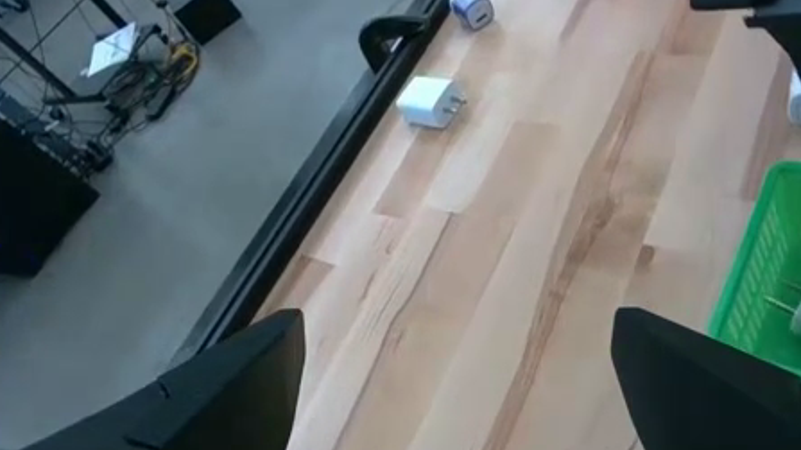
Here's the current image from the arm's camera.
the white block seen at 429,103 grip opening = 0.05 m
